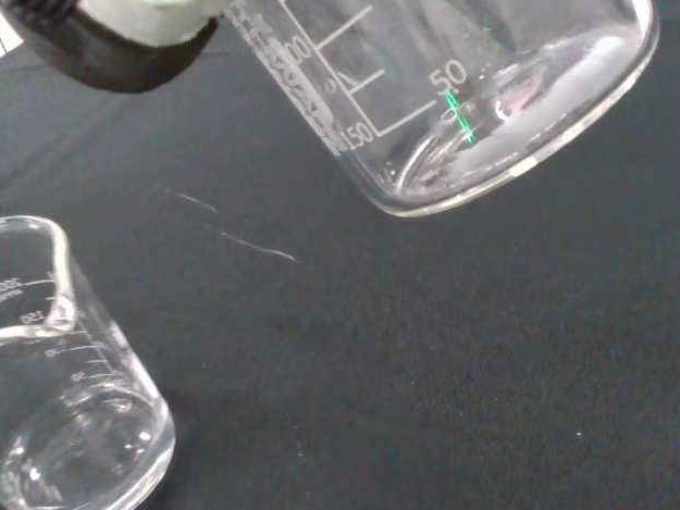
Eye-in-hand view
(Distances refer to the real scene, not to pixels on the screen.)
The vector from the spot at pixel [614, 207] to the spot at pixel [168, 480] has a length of 9.3 inches.
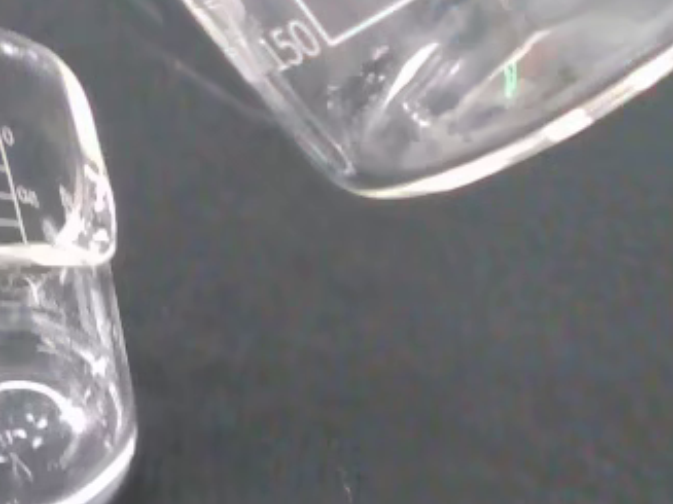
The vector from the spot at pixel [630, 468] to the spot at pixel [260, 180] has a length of 5.1 inches.
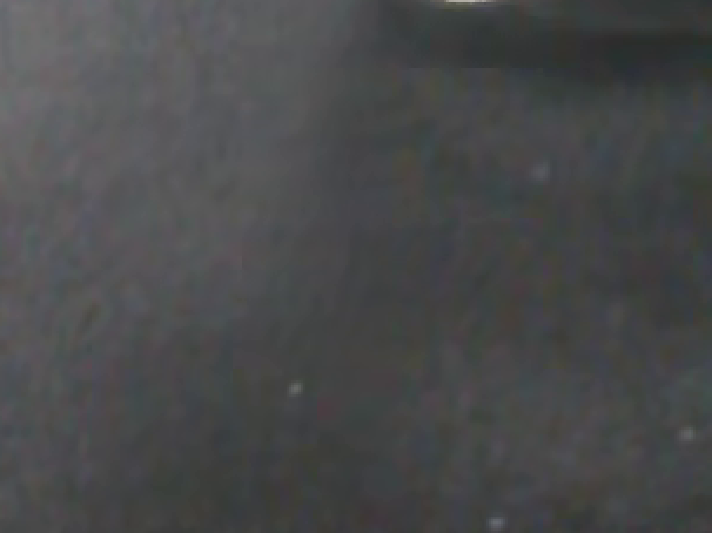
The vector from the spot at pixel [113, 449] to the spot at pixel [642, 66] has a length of 2.4 inches.
